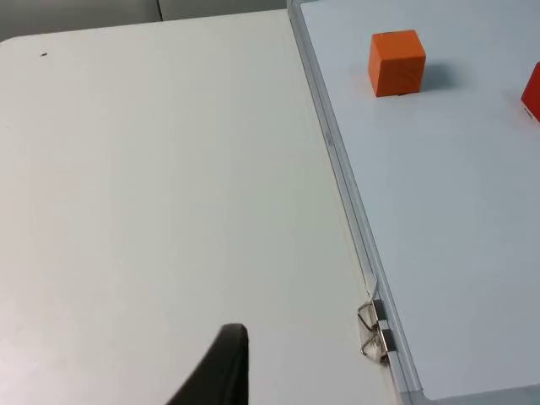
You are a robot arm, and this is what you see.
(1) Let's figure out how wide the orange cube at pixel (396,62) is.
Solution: Approximately 2.5 inches
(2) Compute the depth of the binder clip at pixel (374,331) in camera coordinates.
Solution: Approximately 16.5 inches
